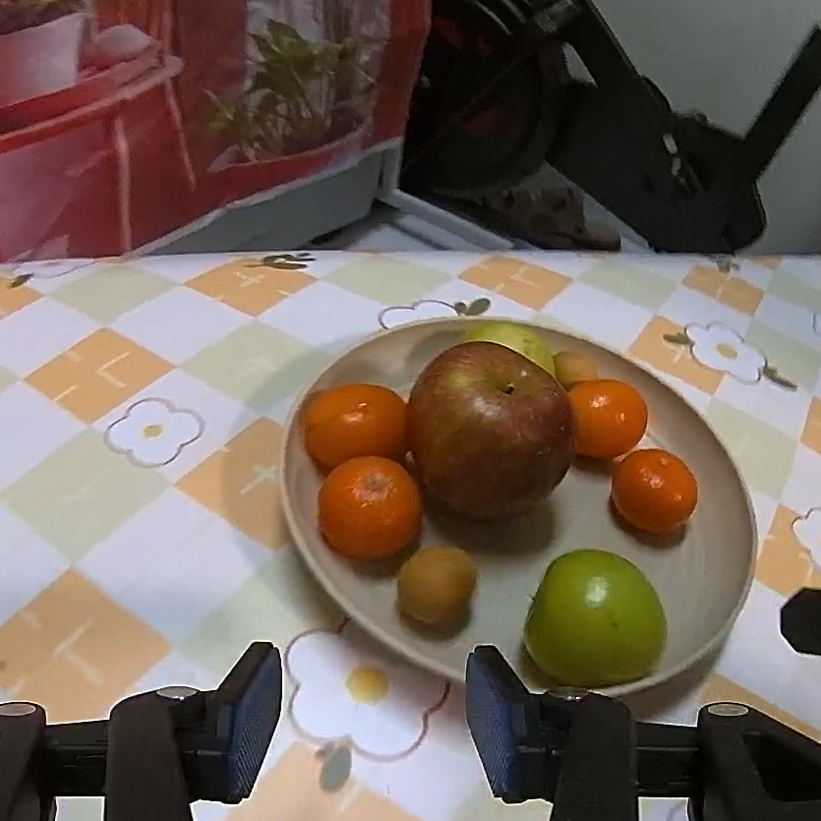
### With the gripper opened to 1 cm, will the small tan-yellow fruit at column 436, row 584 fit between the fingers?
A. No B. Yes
A

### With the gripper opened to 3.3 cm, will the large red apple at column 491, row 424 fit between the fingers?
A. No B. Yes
A

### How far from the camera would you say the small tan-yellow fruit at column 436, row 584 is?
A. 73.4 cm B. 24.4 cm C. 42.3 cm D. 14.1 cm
B

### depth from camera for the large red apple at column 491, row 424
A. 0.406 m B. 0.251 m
B

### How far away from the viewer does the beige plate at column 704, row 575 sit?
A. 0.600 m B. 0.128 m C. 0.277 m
C

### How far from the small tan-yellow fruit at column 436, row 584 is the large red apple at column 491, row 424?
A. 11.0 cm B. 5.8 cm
B

